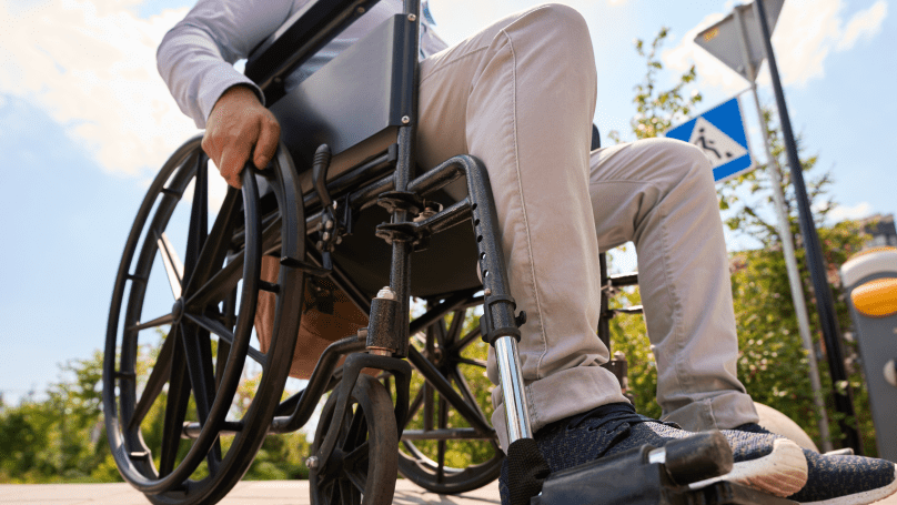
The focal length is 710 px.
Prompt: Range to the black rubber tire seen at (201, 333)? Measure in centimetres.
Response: 117cm or so.

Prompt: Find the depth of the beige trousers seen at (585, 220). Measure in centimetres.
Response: The beige trousers seen at (585, 220) sits about 73cm away.

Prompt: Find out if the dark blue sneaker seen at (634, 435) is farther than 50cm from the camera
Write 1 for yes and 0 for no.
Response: 1

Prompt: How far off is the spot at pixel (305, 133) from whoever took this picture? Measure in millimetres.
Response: Close to 1004mm.

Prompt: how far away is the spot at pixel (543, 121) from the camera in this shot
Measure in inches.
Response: It's about 28in away.

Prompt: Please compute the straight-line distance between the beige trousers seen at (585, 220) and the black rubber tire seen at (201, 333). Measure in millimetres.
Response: About 744mm.

